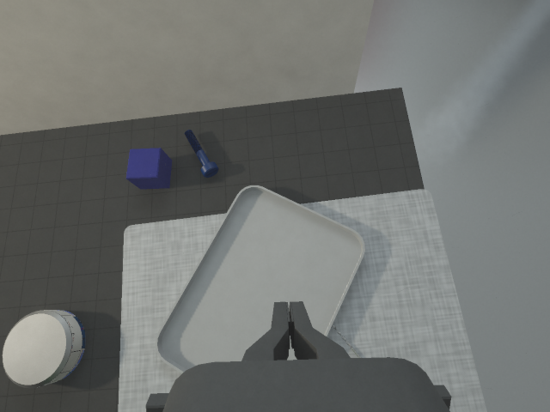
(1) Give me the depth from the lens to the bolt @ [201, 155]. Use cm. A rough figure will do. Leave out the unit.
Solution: 47
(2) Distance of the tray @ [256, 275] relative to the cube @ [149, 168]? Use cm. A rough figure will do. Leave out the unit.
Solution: 20
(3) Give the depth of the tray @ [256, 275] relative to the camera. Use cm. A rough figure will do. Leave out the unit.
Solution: 43
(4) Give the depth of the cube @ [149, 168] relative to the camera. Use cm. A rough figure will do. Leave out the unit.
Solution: 44
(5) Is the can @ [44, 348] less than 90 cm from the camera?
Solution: yep
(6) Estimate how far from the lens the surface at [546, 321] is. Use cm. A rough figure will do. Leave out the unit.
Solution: 93
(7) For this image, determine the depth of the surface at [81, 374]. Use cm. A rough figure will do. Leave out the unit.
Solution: 41
